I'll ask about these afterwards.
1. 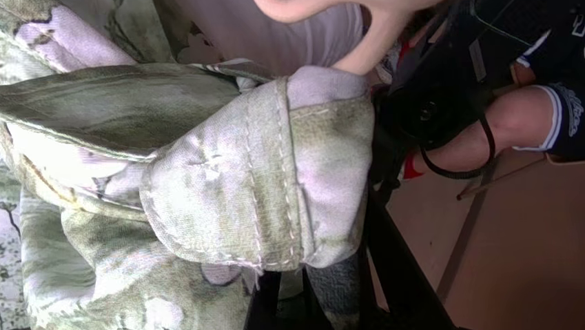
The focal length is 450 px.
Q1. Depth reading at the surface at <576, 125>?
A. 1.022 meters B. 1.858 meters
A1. A.

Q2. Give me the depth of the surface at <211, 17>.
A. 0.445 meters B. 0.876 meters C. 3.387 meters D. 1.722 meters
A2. A.

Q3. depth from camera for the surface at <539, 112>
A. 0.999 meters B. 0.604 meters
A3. A.

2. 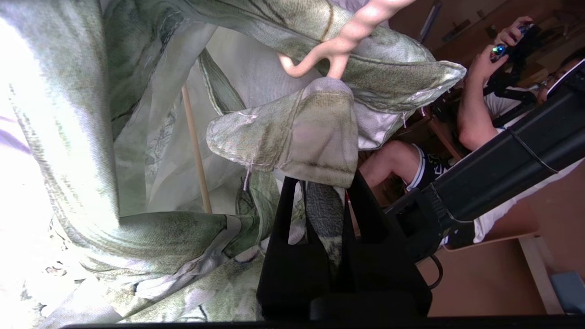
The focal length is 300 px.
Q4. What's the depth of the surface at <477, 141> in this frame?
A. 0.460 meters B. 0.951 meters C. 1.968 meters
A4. B.

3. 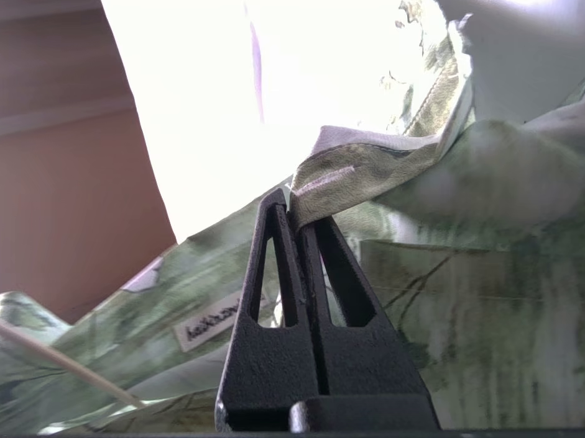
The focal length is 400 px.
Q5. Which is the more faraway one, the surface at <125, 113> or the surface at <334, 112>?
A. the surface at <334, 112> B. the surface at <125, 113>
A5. B.

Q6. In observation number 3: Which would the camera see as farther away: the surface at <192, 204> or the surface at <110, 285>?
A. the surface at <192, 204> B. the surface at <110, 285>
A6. B.

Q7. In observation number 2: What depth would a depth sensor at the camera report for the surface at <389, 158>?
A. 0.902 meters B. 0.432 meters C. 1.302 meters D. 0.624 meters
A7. C.

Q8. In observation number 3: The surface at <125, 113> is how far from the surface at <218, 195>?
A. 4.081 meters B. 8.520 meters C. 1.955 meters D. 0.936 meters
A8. D.

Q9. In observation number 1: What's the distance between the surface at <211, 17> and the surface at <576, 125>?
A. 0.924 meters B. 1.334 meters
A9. A.

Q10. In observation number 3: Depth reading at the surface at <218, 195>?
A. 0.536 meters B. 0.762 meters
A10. A.

